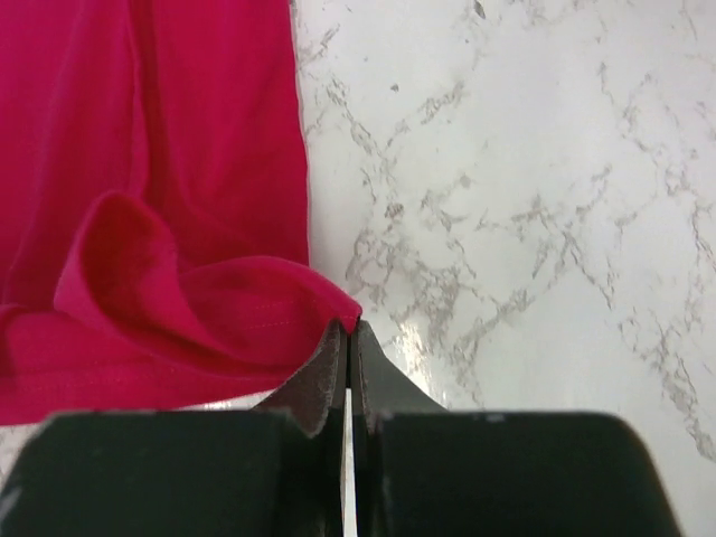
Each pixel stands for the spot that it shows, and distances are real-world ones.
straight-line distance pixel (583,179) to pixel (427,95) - 115 mm
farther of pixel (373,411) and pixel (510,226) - pixel (510,226)
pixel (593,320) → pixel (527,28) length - 199 mm
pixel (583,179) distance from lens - 283 mm
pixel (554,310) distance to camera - 275 mm
